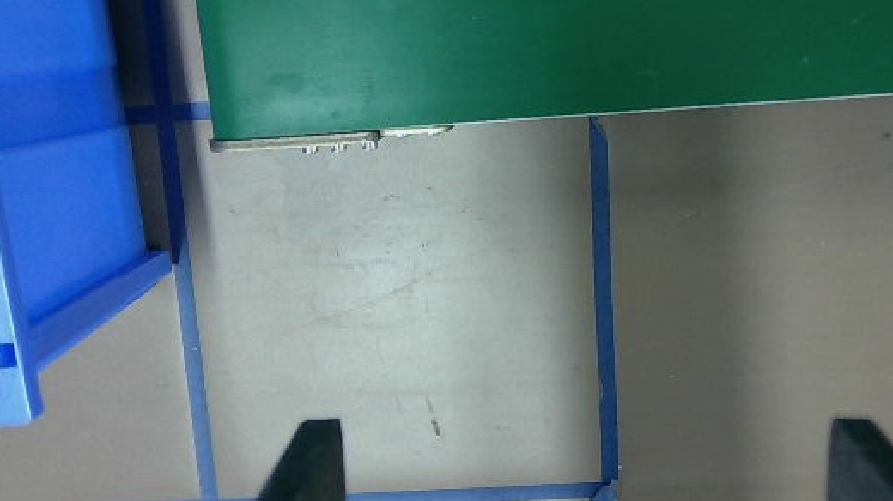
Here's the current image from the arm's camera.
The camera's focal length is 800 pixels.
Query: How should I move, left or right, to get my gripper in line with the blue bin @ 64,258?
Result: left
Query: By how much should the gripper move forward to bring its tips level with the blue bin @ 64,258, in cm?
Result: 20.5
